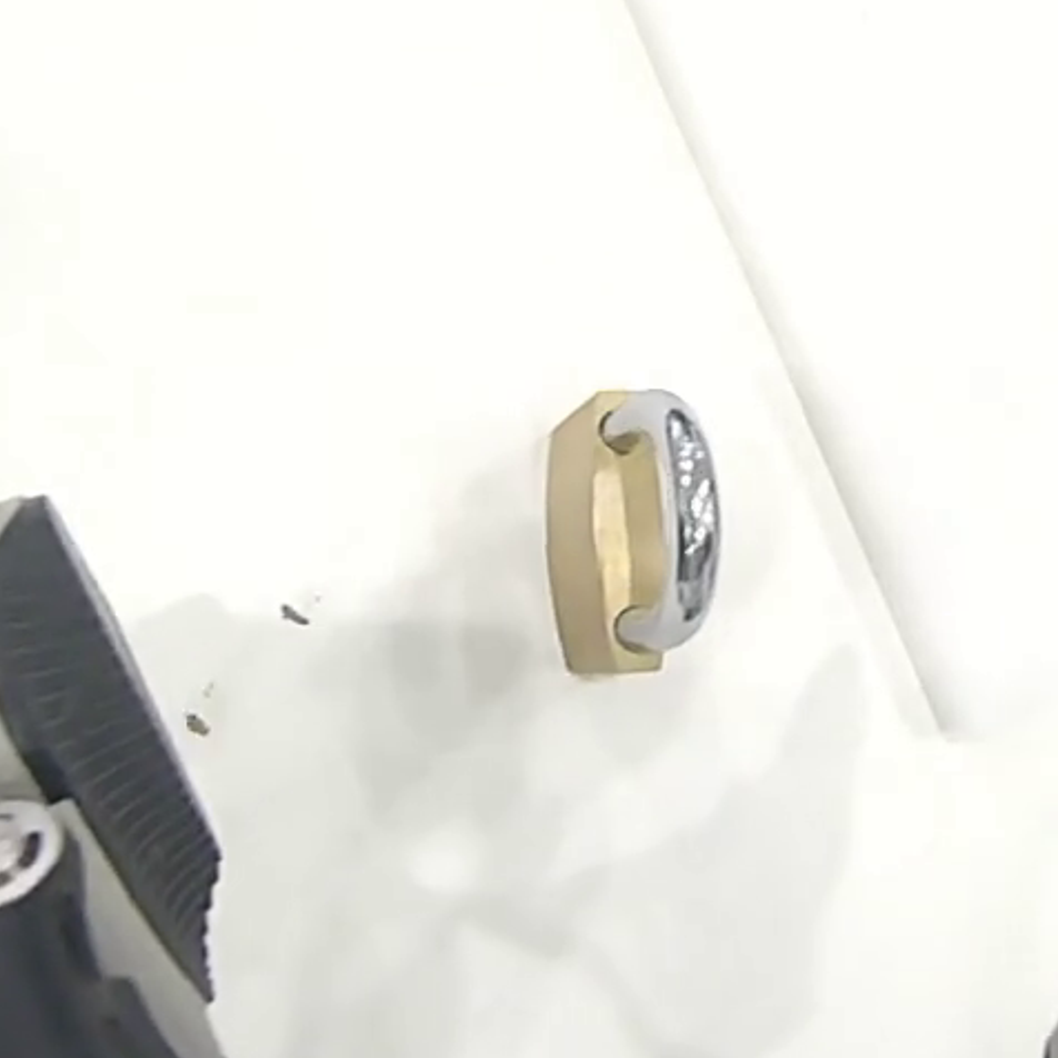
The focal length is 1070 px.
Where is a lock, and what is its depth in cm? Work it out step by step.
Position in the image: (625, 534)
Endpoints: (632, 392), (632, 674)
Size in the image = 674 − 392 = 282 px
True size ≈ 4.7 cm
Depth = focal length × true size / size in the image = 1070 × 4.7 / 282 = 17.8 cm
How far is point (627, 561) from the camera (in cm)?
17.3
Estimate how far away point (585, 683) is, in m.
0.197
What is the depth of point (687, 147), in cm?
21.1
